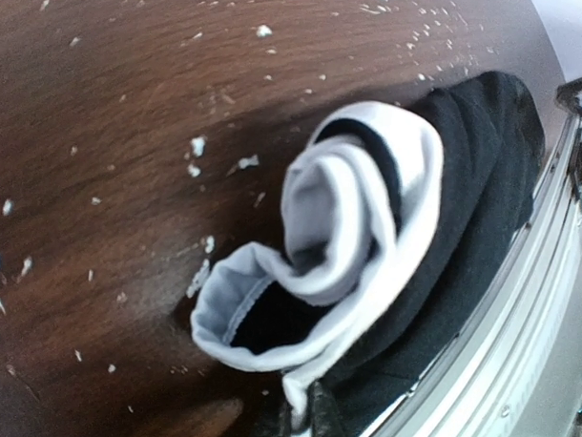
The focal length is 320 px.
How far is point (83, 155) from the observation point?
0.234 feet

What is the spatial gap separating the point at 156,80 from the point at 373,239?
0.07 meters

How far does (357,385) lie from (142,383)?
0.228 ft

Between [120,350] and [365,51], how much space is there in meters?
0.14

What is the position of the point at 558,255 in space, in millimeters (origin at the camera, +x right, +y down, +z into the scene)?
(270, 35, 244)

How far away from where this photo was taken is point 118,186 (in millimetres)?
76

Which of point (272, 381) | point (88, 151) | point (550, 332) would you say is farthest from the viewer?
point (550, 332)

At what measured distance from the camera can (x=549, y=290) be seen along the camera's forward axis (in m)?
0.22

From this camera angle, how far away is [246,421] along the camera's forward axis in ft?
0.29

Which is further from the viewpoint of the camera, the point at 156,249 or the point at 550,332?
the point at 550,332

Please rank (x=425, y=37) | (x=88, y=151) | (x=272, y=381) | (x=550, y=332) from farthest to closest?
1. (x=550, y=332)
2. (x=425, y=37)
3. (x=272, y=381)
4. (x=88, y=151)

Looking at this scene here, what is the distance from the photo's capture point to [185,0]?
0.09 m

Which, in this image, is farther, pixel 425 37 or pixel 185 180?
pixel 425 37

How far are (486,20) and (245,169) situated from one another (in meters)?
0.27

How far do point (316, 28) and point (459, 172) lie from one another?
0.256 feet

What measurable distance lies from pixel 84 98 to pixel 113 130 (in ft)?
0.04

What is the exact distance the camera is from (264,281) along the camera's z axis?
3.34 inches

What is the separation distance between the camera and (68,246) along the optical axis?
6.8 cm

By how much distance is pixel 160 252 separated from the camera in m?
0.08

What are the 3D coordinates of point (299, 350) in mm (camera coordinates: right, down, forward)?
(2, 31, 72)

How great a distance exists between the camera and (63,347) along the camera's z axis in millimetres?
65

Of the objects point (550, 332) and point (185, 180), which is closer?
point (185, 180)

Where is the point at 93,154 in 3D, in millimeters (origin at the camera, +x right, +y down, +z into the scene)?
(-52, -17, 73)
